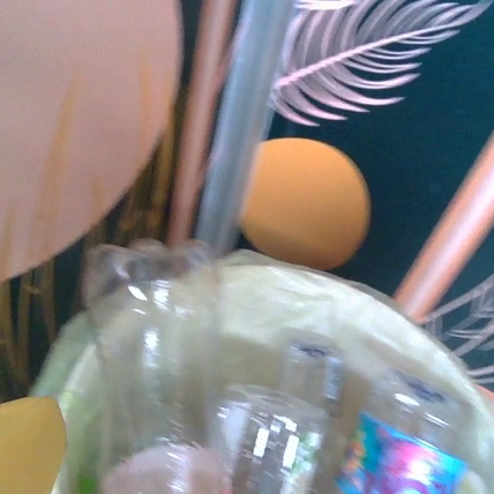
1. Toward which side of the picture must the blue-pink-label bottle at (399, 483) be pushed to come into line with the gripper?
Left.
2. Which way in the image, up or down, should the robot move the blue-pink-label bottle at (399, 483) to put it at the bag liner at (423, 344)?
Up.
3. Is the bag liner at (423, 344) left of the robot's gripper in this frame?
No.
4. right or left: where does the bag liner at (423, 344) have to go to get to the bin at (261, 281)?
Left.
